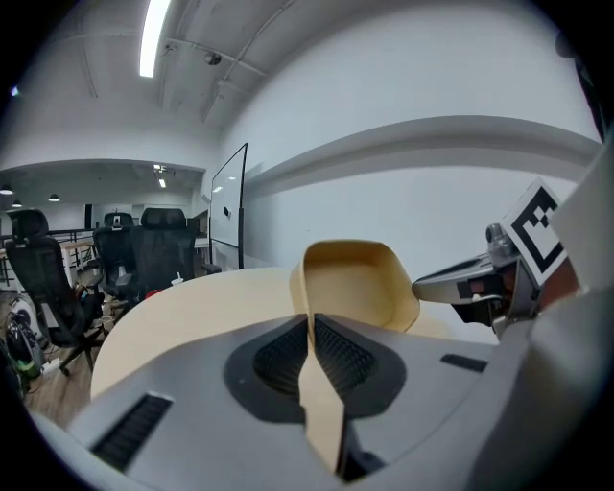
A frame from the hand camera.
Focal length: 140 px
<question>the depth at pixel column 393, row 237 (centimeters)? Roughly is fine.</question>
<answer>Roughly 65 centimeters.</answer>
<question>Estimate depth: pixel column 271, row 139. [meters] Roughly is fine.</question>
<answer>Around 1.06 meters.</answer>
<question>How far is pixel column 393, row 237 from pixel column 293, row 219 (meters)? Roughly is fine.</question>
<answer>I get 0.75 meters.</answer>
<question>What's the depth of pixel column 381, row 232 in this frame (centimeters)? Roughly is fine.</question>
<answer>Around 69 centimeters.</answer>
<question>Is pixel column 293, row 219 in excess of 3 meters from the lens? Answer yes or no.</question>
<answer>no</answer>
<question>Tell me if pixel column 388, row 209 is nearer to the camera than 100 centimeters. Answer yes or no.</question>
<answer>yes</answer>
